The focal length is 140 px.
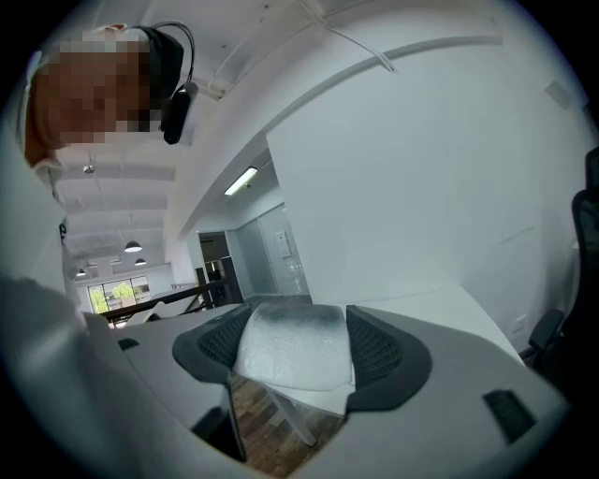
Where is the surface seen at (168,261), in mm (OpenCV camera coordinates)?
(-6549, 1201, 5591)

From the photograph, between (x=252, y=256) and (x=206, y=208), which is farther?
(x=252, y=256)

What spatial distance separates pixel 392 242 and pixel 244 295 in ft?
16.903

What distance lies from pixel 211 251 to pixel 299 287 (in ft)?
10.079

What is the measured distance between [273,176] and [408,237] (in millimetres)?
3609

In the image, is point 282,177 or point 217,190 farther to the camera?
point 217,190

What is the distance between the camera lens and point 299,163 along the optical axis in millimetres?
916

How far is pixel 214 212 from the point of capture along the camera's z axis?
430.4cm

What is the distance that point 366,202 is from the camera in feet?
2.328

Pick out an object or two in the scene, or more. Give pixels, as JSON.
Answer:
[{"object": "packet", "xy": [289, 361]}]

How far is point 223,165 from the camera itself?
53.71 inches

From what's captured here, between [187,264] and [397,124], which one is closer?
[397,124]

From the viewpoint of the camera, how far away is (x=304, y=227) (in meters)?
0.952

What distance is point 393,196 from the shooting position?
62.7 cm

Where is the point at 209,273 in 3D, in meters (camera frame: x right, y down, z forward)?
(-2.894, 1.163, 4.048)

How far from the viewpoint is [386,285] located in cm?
68.7

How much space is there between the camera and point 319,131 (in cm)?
79.9

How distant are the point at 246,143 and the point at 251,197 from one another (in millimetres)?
3230
